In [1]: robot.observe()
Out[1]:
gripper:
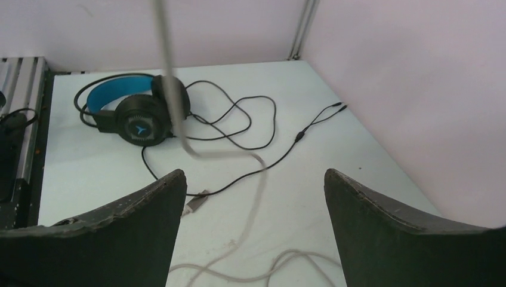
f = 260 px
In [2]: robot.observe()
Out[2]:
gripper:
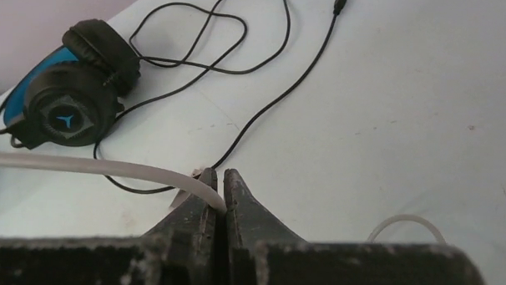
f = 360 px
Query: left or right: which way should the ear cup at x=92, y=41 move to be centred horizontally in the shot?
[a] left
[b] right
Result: b
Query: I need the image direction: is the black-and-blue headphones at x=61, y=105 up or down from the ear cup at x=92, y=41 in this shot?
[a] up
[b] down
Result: b
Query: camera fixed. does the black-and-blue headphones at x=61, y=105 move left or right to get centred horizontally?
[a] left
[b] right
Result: b
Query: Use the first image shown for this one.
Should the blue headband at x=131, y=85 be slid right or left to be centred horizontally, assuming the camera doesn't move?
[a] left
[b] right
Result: b
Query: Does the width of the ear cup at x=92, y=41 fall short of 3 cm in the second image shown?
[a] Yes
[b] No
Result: b
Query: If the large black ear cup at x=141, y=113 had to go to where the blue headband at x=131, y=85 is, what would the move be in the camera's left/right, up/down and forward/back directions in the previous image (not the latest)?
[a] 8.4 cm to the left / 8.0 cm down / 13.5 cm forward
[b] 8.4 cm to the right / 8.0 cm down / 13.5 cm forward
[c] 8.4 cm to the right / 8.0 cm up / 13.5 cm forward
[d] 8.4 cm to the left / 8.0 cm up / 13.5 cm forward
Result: d
